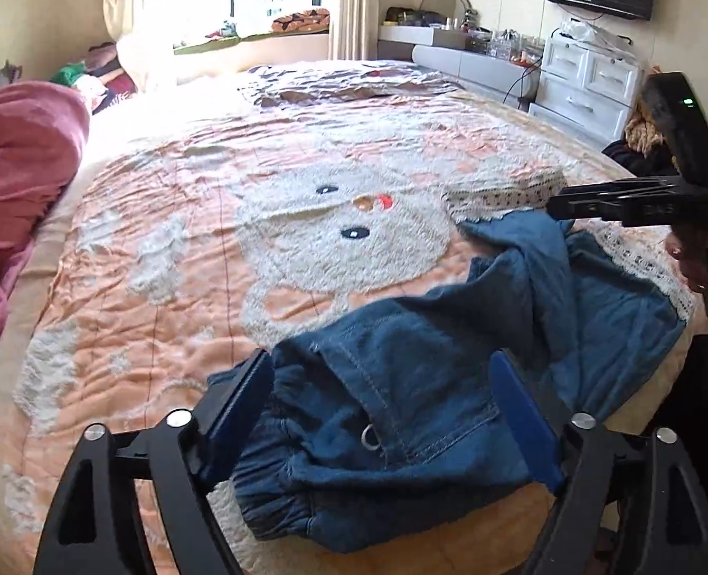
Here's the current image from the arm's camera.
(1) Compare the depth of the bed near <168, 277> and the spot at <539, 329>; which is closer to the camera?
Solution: The spot at <539, 329>
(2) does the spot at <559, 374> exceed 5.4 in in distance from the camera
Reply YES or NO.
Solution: YES
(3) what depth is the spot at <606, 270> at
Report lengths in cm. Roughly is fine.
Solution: 29 cm
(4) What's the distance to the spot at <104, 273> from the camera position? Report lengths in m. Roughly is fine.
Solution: 0.32 m
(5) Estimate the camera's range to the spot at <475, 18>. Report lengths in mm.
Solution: 1698 mm
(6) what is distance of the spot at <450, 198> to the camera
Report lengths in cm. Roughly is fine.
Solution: 40 cm
